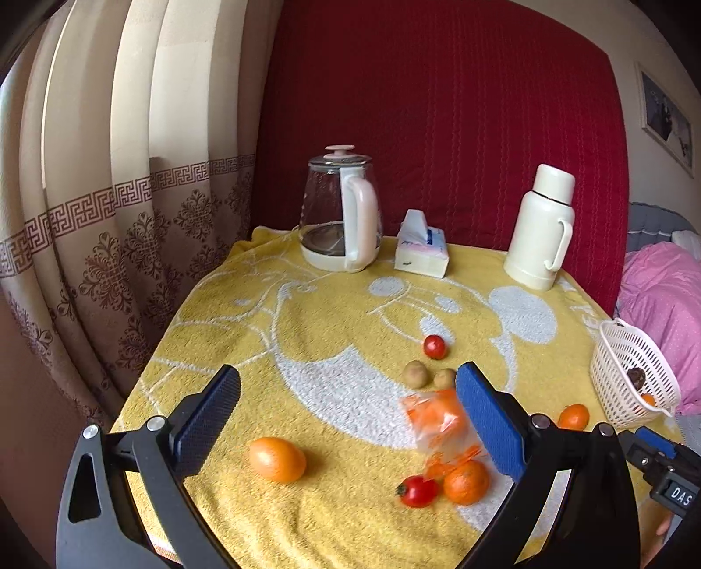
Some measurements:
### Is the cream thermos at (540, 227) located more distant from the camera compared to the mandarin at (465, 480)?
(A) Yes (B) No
(A) Yes

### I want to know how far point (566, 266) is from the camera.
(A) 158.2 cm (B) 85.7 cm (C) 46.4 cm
(B) 85.7 cm

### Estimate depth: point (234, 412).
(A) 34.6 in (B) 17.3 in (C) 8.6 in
(C) 8.6 in

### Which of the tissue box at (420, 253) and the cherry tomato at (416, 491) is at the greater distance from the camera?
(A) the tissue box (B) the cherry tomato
(A) the tissue box

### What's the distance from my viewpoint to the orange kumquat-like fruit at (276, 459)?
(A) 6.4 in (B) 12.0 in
(A) 6.4 in

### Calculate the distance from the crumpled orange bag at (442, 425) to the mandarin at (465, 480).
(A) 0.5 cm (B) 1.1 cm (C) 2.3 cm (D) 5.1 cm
(D) 5.1 cm

